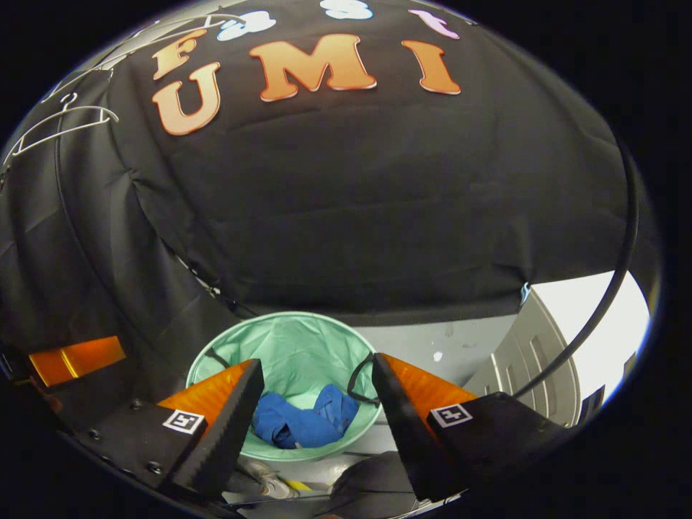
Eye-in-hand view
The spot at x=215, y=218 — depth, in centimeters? 80.3 centimeters
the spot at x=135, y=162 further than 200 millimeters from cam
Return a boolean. true
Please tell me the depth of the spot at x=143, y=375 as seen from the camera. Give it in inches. 21.0 inches
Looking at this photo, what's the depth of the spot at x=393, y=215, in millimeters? 797 millimeters
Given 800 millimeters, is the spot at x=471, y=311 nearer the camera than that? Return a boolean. false
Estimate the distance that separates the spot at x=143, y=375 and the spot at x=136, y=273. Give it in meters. 0.498 meters
